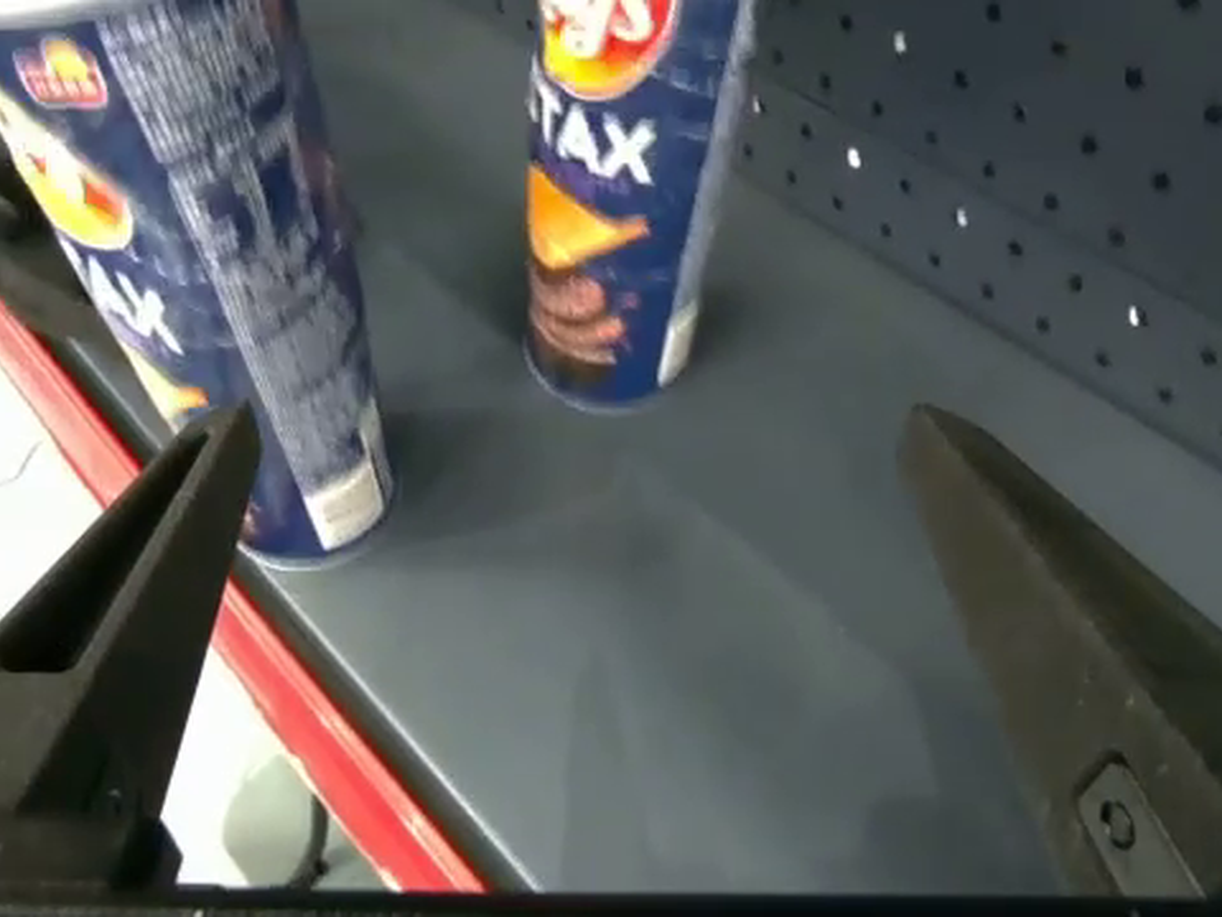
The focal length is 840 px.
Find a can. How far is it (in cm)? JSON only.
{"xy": [642, 62], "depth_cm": 19.2}
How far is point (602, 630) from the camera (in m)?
0.272
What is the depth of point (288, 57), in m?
0.155
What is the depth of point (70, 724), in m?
0.071
